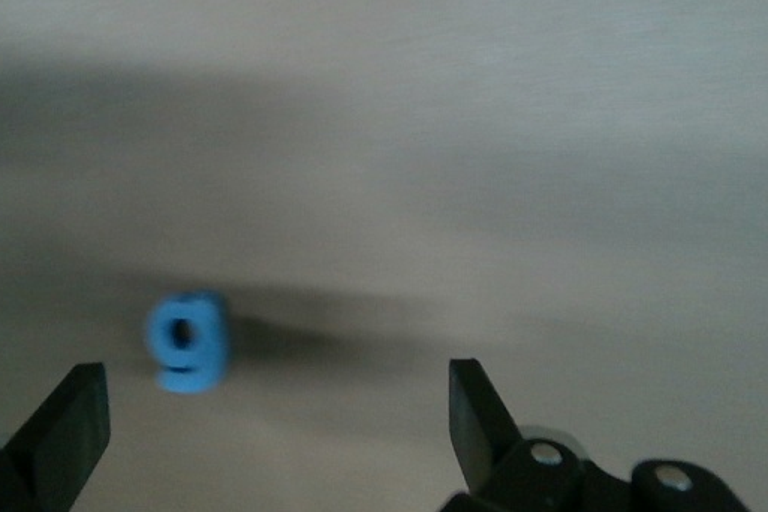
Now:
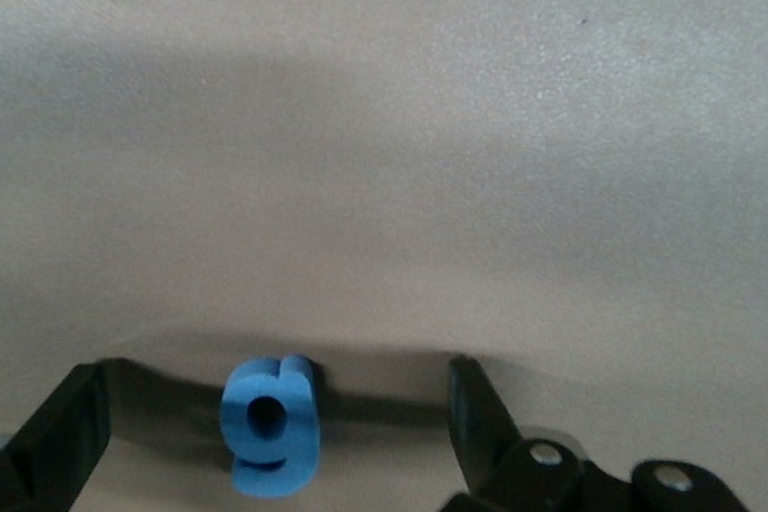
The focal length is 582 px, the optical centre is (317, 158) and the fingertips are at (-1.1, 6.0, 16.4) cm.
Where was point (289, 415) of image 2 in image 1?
[199, 332]
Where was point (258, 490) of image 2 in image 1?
[175, 387]
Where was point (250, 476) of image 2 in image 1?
[170, 377]
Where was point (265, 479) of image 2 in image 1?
[181, 379]
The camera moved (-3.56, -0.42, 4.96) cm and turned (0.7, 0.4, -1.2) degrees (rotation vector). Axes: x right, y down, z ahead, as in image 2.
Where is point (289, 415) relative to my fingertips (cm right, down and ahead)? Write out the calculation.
Match in image 1: (199, 332)
Lens distortion: small
Corrected for the turn = (199, 332) rotated by (-0.7, -0.4, 1.2) degrees = (191, 337)
Disparity in x = 191 - 289 = -98 px
Pixels from centre = 191 - 317 = -126 px
Depth = (focal length * move right - pixels from centre * move ahead) / disparity = (582 * (-3.56) - (-126) * 4.96) / (-98) = (-2071.92 - (-624.96)) / (-98) = -1446.96 / (-98) = 14.8 cm
Right of the camera = (x - centre x) * depth / focal length = (289 - 317) * 14.8 / 582 = -0.7 cm
Down from the camera = (y - centre y) * depth / focal length = (415 - 158) * 14.8 / 582 = 6.5 cm
Offset = (right, down, depth) - fingertips = (-0.7, 6.5, 14.8) - (-1.1, 6.0, 16.4) = (0.4, 0.5, -1.6) cm
Would the fingertips close on that exact spot? yes
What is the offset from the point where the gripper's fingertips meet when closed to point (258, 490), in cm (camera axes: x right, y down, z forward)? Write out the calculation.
Match in image 1: (175, 387)
Lens distortion: small
Corrected for the turn = (175, 387) rotated by (-0.7, -0.4, 1.2) degrees = (165, 393)
Disparity in y = 393 - 490 = -97 px
Pixels from centre = 393 - 158 = 235 px
Depth = (focal length * move down - pixels from centre * move ahead) / disparity = (582 * (-0.42) - 235 * 4.96) / (-97) = (-244.44 - 1165.6) / (-97) = -1410.04 / (-97) = 14.5 cm
Right of the camera = (x - centre x) * depth / focal length = (258 - 317) * 14.5 / 582 = -1.5 cm
Down from the camera = (y - centre y) * depth / focal length = (490 - 158) * 14.5 / 582 = 8.3 cm
Offset = (right, down, depth) - fingertips = (-1.5, 8.3, 14.5) - (-1.1, 6.0, 16.4) = (-0.4, 2.3, -1.9) cm
Would the fingertips close on that exact spot? no
